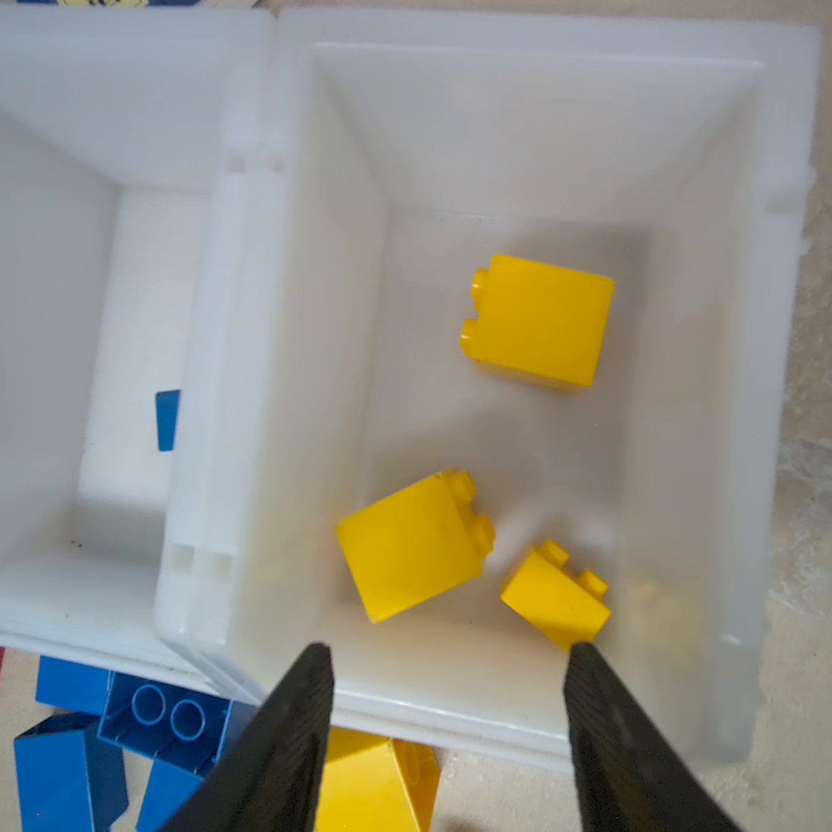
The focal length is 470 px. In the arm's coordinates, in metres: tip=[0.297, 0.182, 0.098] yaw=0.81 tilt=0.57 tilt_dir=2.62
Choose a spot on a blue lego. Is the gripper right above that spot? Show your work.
Blue lego: at (71, 769)
Going straight down, the gripper lands at: (479, 575)
Gap right in the image ≈ -0.161 m
Gap up in the image ≈ -0.073 m
Image right, in the arm's axes = (cos(yaw), sin(yaw)) = (cos(0.81), sin(0.81)) = (0.689, 0.724)
Image up, in the arm's axes = (-sin(yaw), cos(yaw)) = (-0.724, 0.689)
Move = gap right × image right + gap up × image up = -0.161 × (0.689, 0.724) + (-0.073) × (-0.724, 0.689) = (-0.058, -0.167) m
Goal = tip + move = (0.297, 0.182) + (-0.058, -0.167) = (0.239, 0.015) m
Length of the move = √((-0.058)² + (-0.167)²) = 0.177 m
Lined up (within 0.02 m)? 0.177 ≥ 0.02, so no
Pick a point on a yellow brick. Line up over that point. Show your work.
Yellow brick: at (557, 602)
Going straight down, the gripper lands at: (479, 575)
Gap right in the image ≈ 0.027 m
Gap up in the image ≈ -0.004 m
Image right, in the arm's axes = (cos(yaw), sin(yaw)) = (cos(0.81), sin(0.81)) = (0.689, 0.724)
Image up, in the arm's axes = (-sin(yaw), cos(yaw)) = (-0.724, 0.689)
Move = gap right × image right + gap up × image up = 0.027 × (0.689, 0.724) + (-0.004) × (-0.724, 0.689) = (0.021, 0.017) m
Goal = tip + move = (0.297, 0.182) + (0.021, 0.017) = (0.318, 0.199) m
Length of the move = √(0.021² + 0.017²) = 0.027 m
Already lined up (within 0.02 m)? 0.027 ≥ 0.02, so no
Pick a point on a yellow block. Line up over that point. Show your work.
Yellow block: at (534, 333)
Going straight down, the gripper lands at: (479, 575)
Gap right in the image ≈ 0.021 m
Gap up in the image ≈ 0.077 m
Image right, in the arm's axes = (cos(yaw), sin(yaw)) = (cos(0.81), sin(0.81)) = (0.689, 0.724)
Image up, in the arm's axes = (-sin(yaw), cos(yaw)) = (-0.724, 0.689)
Move = gap right × image right + gap up × image up = 0.021 × (0.689, 0.724) + 0.077 × (-0.724, 0.689) = (-0.041, 0.068) m
Goal = tip + move = (0.297, 0.182) + (-0.041, 0.068) = (0.256, 0.250) m
Length of the move = √((-0.041)² + 0.068²) = 0.079 m
Already lined up (within 0.02 m)? 0.079 ≥ 0.02, so no
